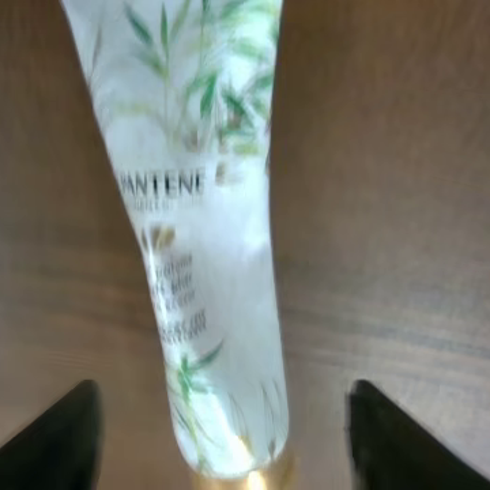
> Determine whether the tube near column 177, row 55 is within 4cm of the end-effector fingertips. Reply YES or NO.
NO.
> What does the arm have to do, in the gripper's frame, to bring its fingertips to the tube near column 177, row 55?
Left by 1.0cm; up by 6.8cm; forward by 4.5cm.
